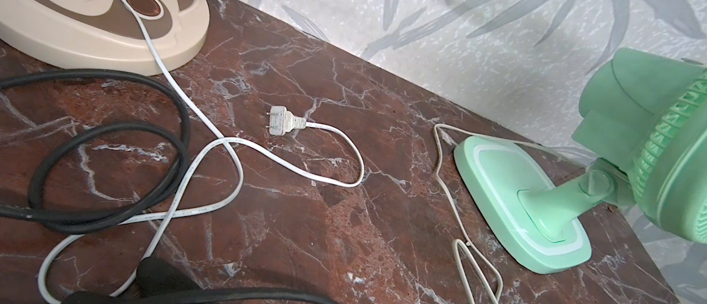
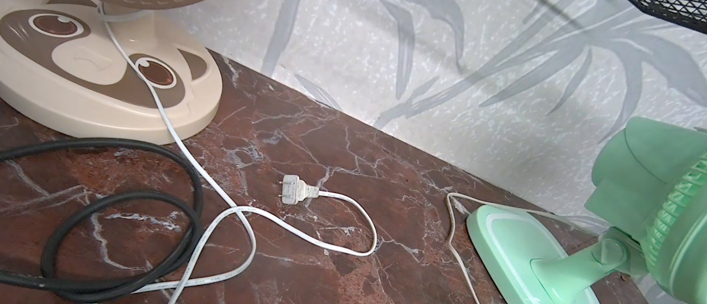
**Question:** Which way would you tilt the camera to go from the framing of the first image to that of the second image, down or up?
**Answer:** up

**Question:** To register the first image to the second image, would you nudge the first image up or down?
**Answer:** down

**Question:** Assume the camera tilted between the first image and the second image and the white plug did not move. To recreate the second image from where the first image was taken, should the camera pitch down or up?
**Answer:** up

